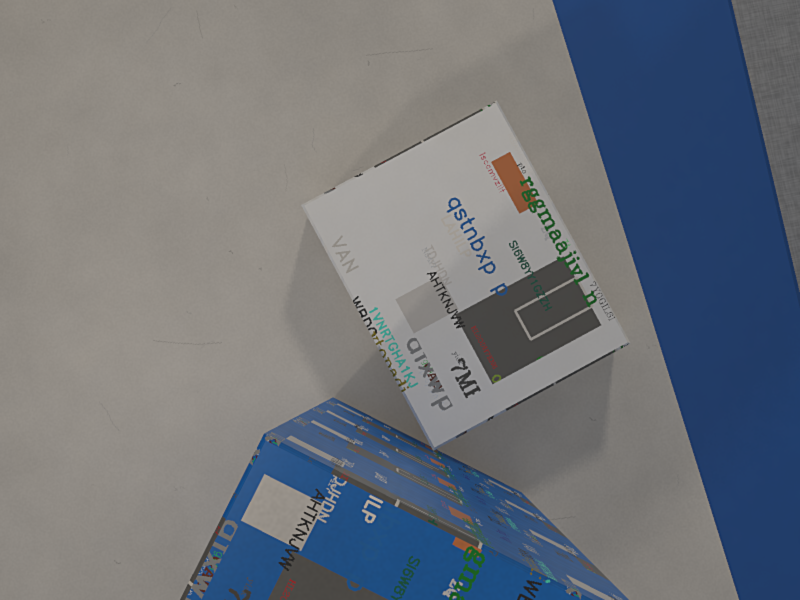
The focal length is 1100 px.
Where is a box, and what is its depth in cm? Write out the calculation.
Location: (465, 275)
Edge pixels: (399, 153), (531, 396)
Size in the image = sqrt((531 - 399)^2 + (396 - 153)^2) = 277 px
True size ≈ 8.7 cm
Depth = focal length * true size / size in the image = 1100 * 8.7 / 277 = 34.5 cm
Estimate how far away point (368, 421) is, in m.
0.34
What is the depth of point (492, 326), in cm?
34.5
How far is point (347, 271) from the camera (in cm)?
34.6
